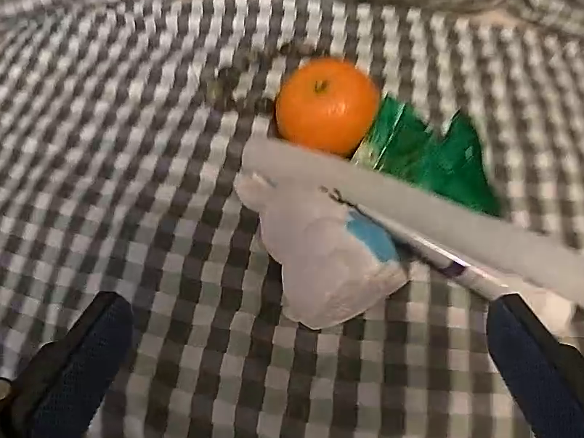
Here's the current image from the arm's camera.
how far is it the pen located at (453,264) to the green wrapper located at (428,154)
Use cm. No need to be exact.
6
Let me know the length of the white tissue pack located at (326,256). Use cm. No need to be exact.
6
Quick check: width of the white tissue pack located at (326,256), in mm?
41
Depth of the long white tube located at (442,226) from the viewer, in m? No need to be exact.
0.19
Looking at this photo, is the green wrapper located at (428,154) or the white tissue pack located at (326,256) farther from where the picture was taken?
green wrapper
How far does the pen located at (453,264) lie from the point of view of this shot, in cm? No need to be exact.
18
